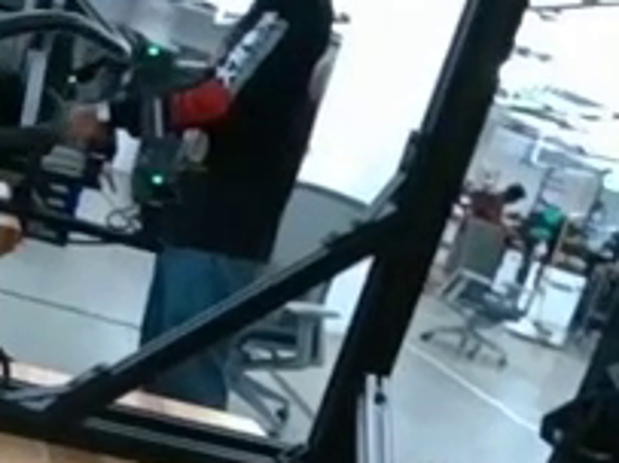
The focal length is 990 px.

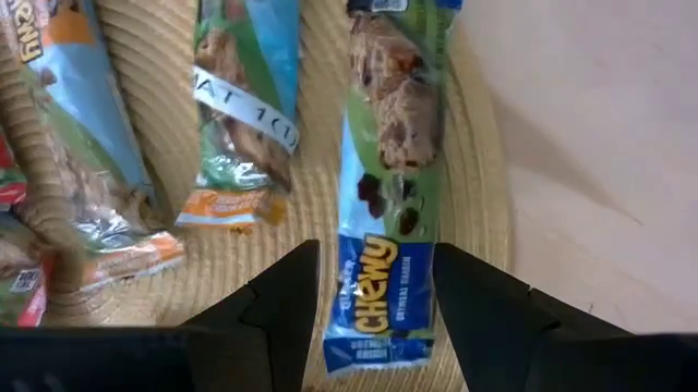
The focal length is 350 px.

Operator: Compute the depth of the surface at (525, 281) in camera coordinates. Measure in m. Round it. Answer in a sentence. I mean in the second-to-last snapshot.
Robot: I'd estimate 4.5 metres.
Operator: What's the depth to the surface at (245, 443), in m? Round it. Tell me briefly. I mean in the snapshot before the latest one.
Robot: Somewhere near 0.8 metres.
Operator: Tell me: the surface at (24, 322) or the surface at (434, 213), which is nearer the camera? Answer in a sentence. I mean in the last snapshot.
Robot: The surface at (434, 213) is closest.
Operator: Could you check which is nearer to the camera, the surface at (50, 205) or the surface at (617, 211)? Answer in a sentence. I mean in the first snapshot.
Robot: The surface at (50, 205) is in front.
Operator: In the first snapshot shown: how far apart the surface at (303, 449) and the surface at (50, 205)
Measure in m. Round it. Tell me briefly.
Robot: Roughly 1.6 metres.
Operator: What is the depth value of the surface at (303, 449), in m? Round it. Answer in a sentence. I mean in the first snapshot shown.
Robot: It's about 0.8 metres away.
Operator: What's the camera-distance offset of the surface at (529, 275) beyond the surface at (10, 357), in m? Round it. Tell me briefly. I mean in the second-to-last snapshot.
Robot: Something like 3.7 metres.
